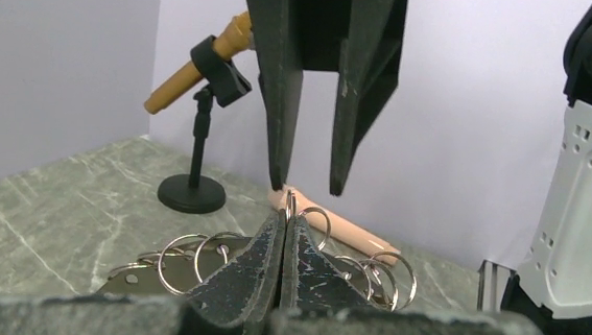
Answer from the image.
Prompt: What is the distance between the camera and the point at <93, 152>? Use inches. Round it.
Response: 32 inches.

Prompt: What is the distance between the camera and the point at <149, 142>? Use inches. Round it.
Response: 36 inches.

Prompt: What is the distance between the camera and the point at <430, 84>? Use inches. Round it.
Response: 28 inches.

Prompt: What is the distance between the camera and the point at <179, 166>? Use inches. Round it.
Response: 33 inches.

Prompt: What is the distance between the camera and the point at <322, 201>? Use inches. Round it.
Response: 33 inches.

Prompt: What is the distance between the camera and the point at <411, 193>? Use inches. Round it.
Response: 31 inches.

